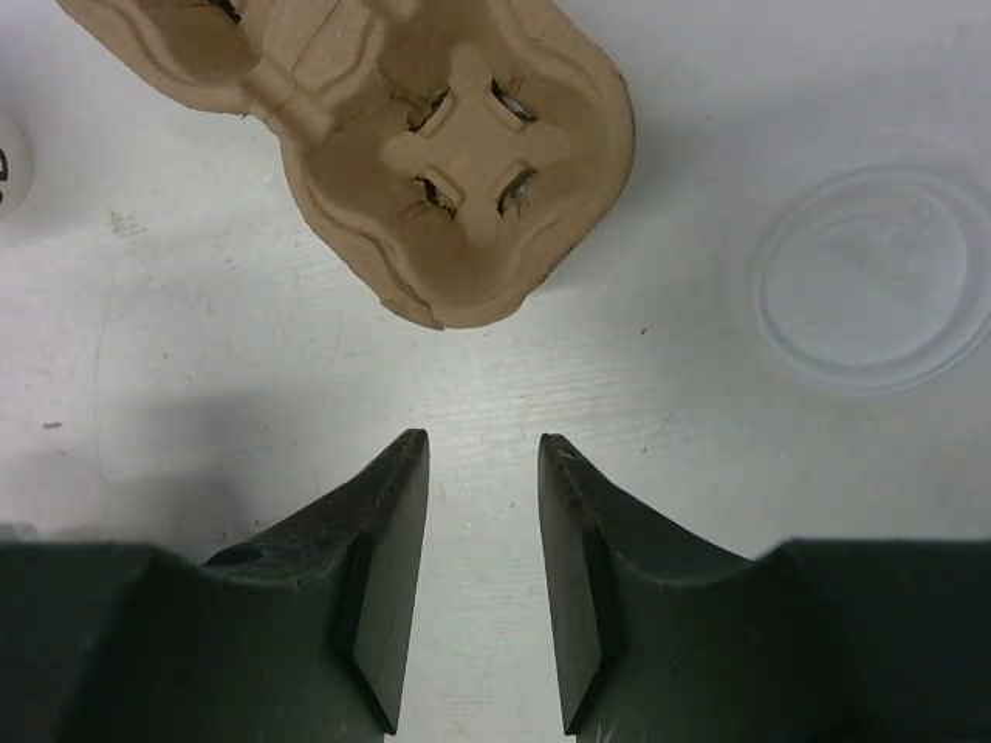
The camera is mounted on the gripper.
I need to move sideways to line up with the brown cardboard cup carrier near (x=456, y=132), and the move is 0.4 inches left.
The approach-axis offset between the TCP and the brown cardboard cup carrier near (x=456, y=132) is 5.6 inches.
